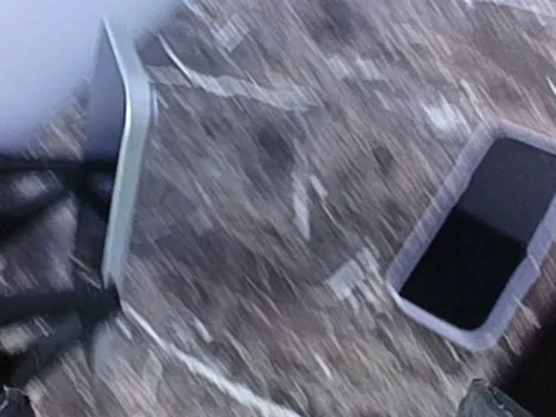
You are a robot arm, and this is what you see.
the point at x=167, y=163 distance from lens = 47.5 cm
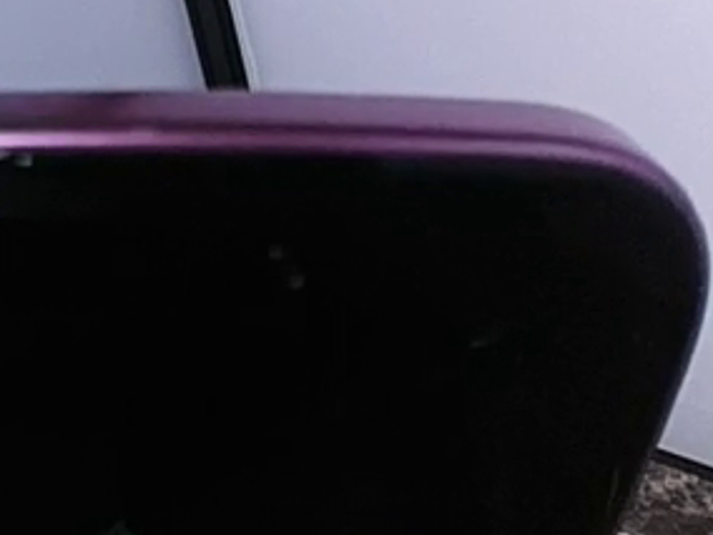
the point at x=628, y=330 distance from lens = 5.2 cm
